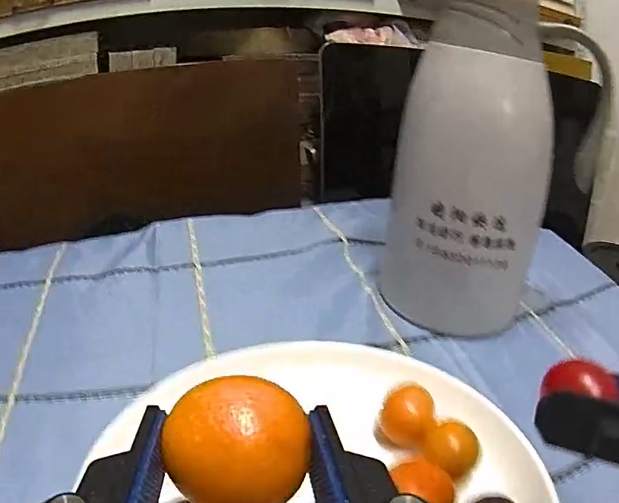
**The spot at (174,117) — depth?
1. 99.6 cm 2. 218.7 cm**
1. 99.6 cm

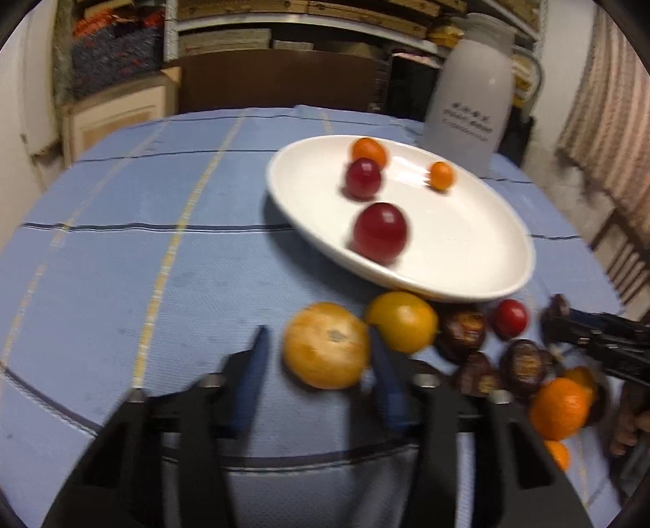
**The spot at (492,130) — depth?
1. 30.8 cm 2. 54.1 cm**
1. 30.8 cm

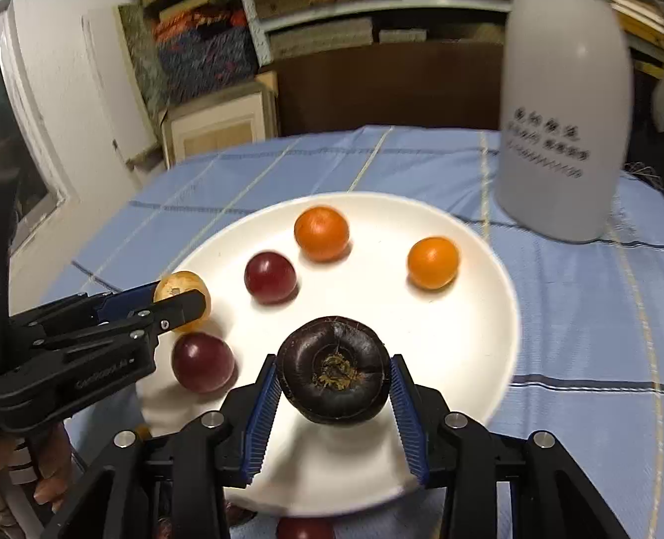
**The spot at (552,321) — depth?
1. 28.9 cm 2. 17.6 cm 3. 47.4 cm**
2. 17.6 cm

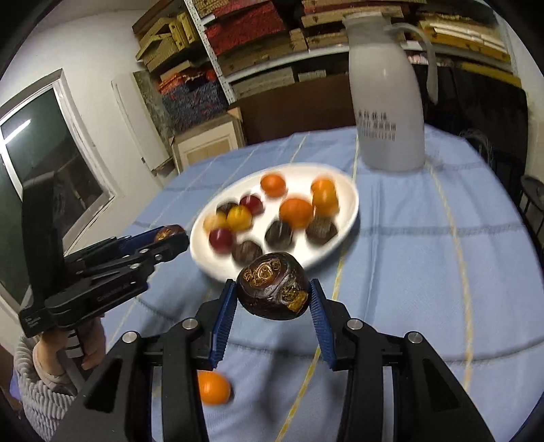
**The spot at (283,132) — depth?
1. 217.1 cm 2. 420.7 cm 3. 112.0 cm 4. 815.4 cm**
3. 112.0 cm

